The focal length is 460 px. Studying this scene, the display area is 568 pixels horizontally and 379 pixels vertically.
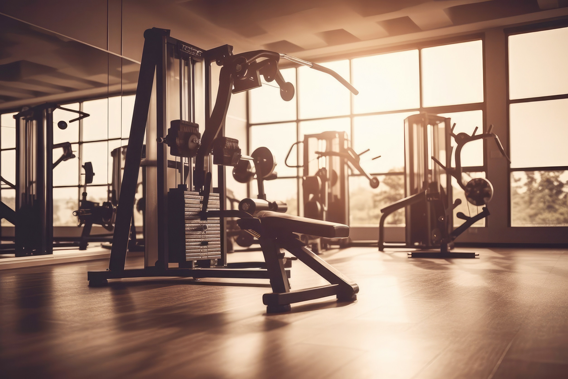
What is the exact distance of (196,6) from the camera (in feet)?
20.7

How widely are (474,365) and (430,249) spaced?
5.28 meters

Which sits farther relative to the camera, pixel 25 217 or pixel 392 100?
pixel 392 100

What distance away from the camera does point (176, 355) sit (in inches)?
59.0

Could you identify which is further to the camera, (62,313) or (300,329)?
(62,313)

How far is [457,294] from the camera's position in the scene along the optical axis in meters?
2.67

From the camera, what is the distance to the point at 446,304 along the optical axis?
2.37 meters

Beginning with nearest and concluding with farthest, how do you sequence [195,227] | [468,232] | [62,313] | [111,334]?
1. [111,334]
2. [62,313]
3. [195,227]
4. [468,232]

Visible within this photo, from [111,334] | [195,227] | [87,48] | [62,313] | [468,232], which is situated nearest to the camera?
[111,334]

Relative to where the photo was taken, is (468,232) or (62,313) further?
(468,232)

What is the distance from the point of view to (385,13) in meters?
6.51

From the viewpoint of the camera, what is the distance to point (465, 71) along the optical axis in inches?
303

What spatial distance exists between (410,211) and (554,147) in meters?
2.60

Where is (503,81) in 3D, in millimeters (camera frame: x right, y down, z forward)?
(3372, -1659, 7129)

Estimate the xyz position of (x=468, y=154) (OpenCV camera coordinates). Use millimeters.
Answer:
(2993, -571, 7539)

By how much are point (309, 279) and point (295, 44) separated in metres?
5.30

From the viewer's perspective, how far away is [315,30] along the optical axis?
23.4 ft

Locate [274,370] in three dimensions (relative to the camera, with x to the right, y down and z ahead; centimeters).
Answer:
(-3, 52, 132)

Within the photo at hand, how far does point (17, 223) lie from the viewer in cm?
482

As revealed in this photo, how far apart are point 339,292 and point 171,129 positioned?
1.55m

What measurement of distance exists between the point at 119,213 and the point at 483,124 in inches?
237

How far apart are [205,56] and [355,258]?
116 inches

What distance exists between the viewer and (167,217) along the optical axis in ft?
10.6
